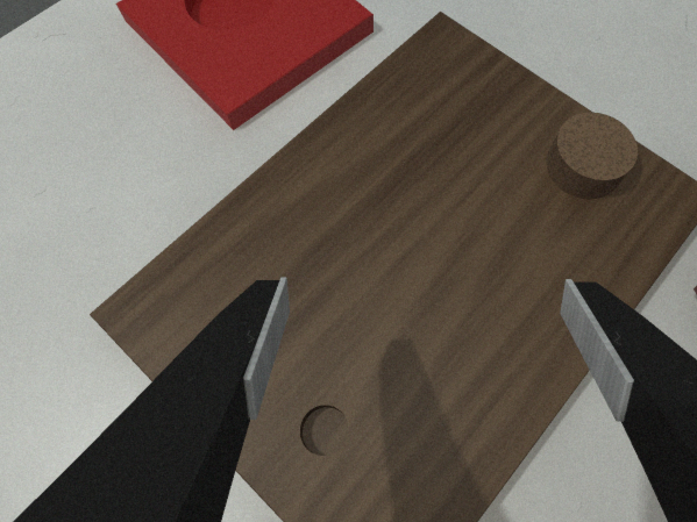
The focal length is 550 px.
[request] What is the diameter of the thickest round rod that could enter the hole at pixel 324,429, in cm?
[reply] 1.8 centimetres
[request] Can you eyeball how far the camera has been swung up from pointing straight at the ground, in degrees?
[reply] 22 degrees
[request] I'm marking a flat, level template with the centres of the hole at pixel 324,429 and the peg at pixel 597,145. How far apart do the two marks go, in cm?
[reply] 15.8 centimetres
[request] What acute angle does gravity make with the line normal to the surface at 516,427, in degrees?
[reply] 0 degrees
